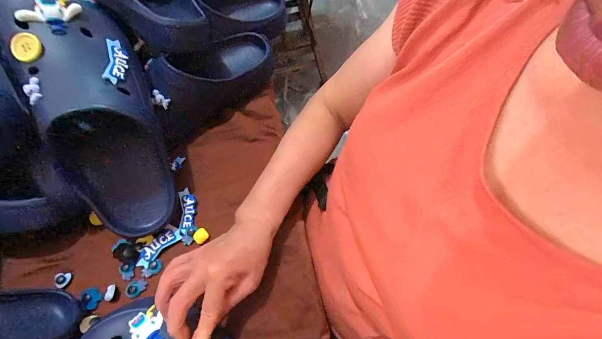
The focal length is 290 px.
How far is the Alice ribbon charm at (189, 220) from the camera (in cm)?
39.5
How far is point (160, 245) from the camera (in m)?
0.378
